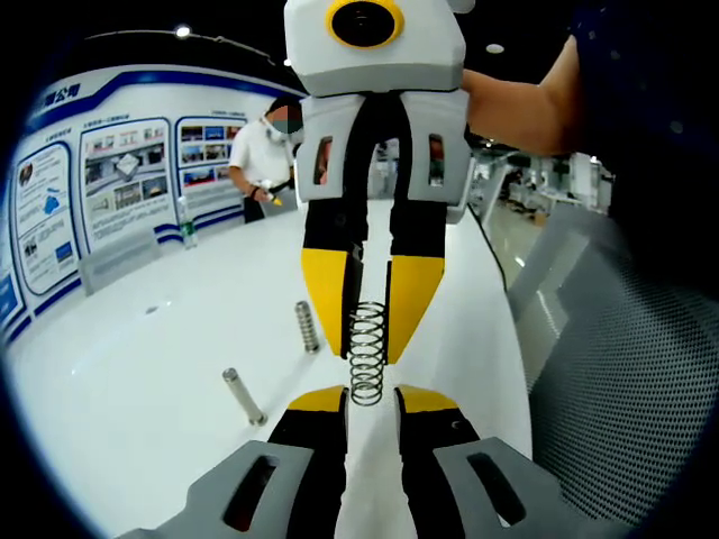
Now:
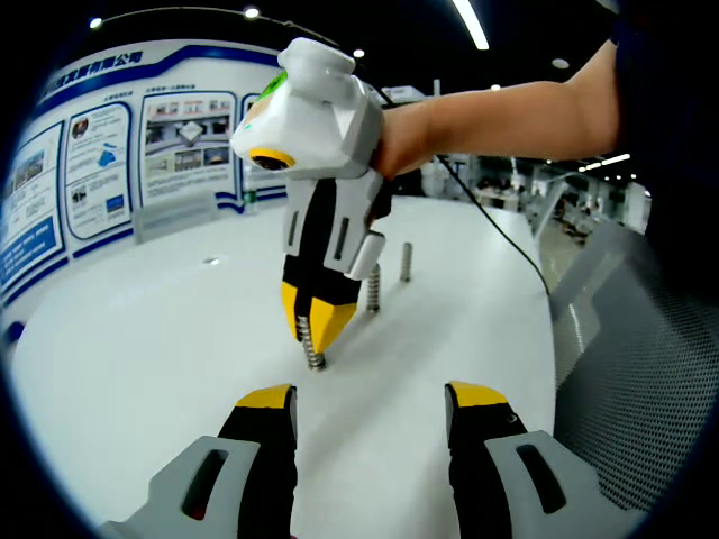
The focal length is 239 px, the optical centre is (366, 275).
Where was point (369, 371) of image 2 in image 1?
hidden
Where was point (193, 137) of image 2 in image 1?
[130, 170]
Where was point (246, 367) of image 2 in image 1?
[195, 435]
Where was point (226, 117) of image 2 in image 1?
[161, 145]
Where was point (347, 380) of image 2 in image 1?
hidden
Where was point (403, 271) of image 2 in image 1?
hidden
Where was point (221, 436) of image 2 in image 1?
on the gripper
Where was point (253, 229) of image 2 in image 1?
[192, 264]
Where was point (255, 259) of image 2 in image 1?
[193, 302]
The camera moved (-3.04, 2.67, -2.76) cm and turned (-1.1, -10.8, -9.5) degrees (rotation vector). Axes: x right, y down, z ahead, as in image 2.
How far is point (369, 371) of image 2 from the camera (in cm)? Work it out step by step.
Match in image 1: hidden, so can't triangulate
Estimated depth ~ 19.4 cm
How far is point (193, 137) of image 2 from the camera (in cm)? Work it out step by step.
Match in image 1: (130, 170)
Lens distortion: too large to triangulate
Estimated depth ~ 137.4 cm
